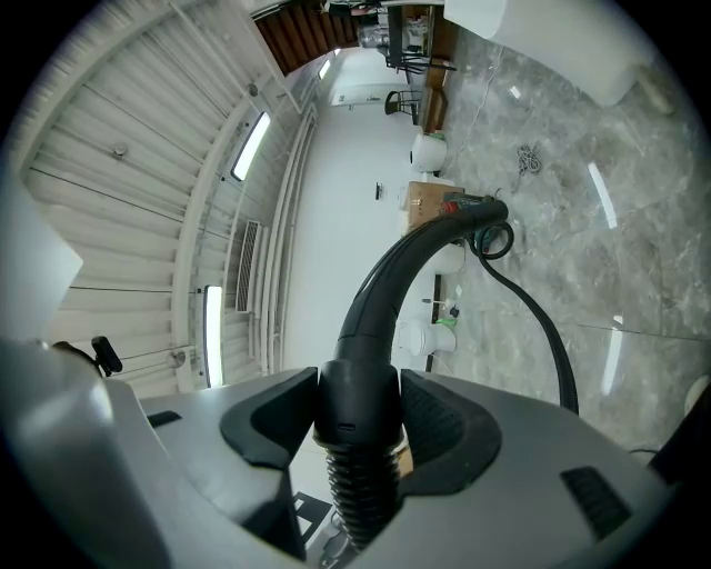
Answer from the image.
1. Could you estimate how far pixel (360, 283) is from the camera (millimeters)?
2567 millimeters
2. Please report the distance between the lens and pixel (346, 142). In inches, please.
107.7 inches
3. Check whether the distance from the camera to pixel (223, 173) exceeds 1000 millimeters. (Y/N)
Y
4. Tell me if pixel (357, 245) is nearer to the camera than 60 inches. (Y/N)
N
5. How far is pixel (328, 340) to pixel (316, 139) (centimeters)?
403.1 centimeters
